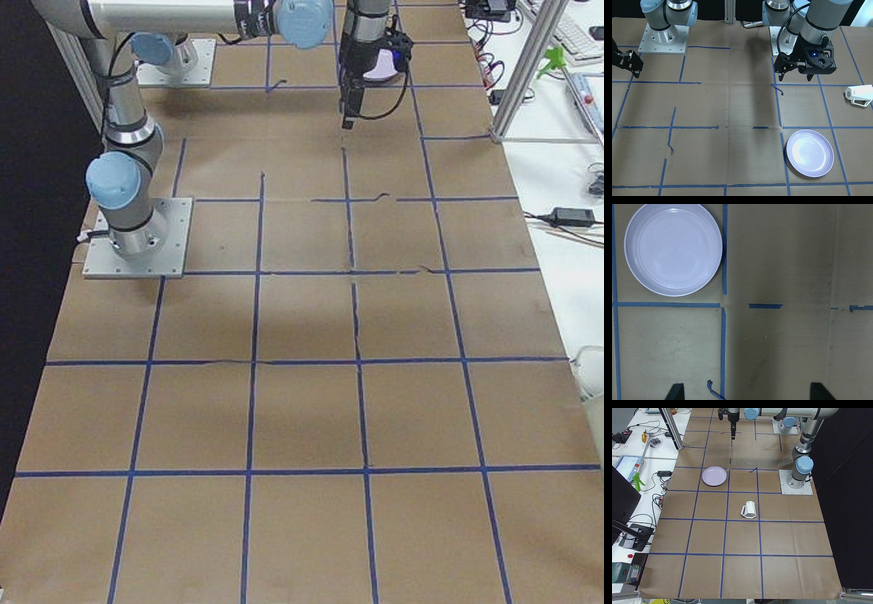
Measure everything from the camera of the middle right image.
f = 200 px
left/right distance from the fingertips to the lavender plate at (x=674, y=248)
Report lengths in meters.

left: 0.137m

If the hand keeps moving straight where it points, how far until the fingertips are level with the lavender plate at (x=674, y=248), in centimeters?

29.8cm

